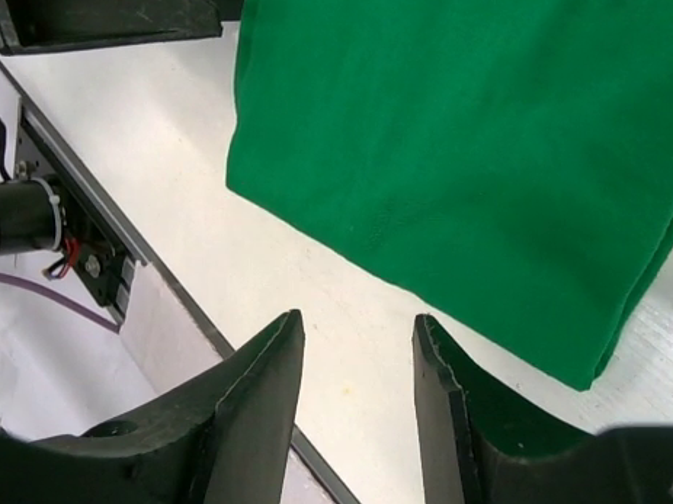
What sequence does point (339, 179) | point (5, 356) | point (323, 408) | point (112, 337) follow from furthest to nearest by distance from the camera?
point (5, 356) > point (112, 337) > point (323, 408) > point (339, 179)

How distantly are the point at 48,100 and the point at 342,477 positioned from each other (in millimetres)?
419

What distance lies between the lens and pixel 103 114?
0.46 m

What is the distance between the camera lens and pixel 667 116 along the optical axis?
0.540 ft

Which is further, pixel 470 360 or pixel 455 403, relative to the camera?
pixel 470 360

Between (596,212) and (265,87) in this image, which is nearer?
(596,212)

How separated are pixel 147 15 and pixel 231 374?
0.20 m

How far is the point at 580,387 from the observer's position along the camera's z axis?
8.07 inches

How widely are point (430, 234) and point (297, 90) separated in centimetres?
9.5

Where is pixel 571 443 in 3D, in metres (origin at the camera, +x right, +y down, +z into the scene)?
(0.029, 0.024, 0.068)

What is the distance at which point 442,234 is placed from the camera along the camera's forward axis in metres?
0.23

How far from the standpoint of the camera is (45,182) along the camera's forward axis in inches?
20.33

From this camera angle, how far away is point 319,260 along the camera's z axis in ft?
1.04

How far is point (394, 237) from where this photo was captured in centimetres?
24.5

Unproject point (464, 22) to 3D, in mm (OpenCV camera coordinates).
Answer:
(47, -84, 205)

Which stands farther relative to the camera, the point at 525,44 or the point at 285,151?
the point at 285,151

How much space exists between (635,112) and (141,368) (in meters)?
0.44

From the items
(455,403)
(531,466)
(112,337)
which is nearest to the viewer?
(531,466)

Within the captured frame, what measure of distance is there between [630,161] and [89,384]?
0.56 m

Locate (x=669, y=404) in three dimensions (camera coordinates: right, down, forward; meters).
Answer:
(0.123, 0.056, 0.199)

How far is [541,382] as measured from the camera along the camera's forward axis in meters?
0.23

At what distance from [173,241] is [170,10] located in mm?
203

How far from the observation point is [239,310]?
0.38m
